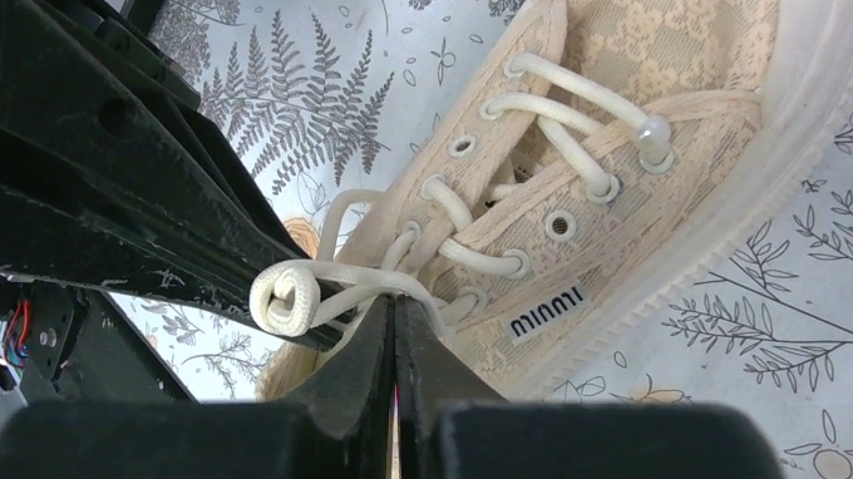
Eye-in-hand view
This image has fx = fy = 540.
- Q: how far are the fingertips from the shoe @ (x=631, y=136)? Reply in plain English.
- The shoe @ (x=631, y=136) is located 7.8 centimeters from the end effector's fingertips.
